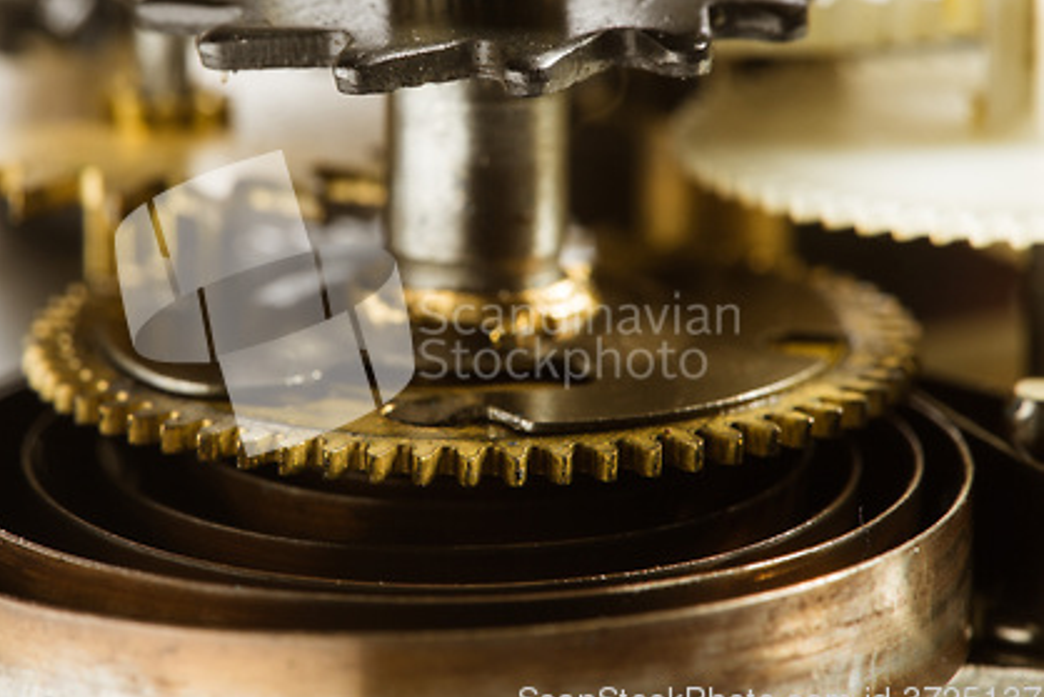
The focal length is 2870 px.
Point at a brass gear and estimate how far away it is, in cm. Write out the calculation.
Pixel: (495, 445)
Opposite edges: (38, 393), (900, 393)
Size in the image = 900 - 38 = 862 px
True size: about 3.3 cm
Distance = focal length * true size / size in the image = 2870 * 3.3 / 862 = 11.0 cm
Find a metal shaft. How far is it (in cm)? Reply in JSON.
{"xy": [473, 126], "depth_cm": 11.4}
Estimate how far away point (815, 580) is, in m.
0.102
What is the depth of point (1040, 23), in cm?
13.9
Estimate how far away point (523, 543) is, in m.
0.110
